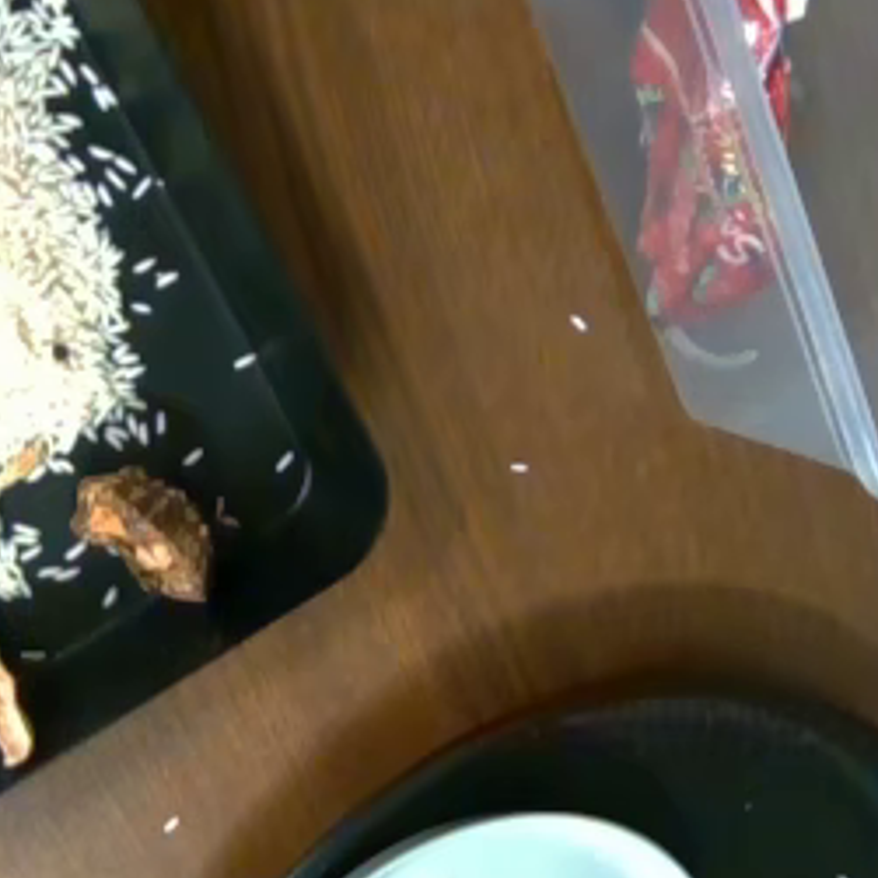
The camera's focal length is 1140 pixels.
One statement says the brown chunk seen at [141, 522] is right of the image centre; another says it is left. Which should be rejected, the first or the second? the first
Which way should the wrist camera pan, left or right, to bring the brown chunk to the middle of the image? left
